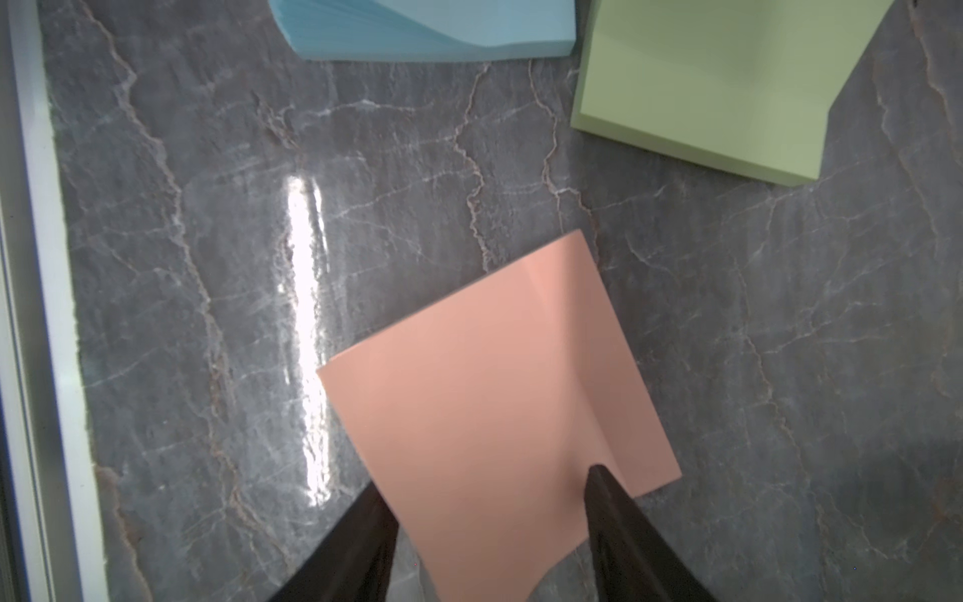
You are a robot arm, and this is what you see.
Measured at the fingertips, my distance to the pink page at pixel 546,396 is 2.8cm.
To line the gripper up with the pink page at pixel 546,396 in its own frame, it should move 1.5cm right and 2.1cm up.
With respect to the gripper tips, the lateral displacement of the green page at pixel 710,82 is 6.3cm right.
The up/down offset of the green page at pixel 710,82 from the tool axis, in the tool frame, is 9.5cm up.
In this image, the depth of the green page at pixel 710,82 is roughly 9.8cm.
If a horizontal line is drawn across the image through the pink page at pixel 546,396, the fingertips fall below it.
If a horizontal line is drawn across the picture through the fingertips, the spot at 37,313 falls above it.
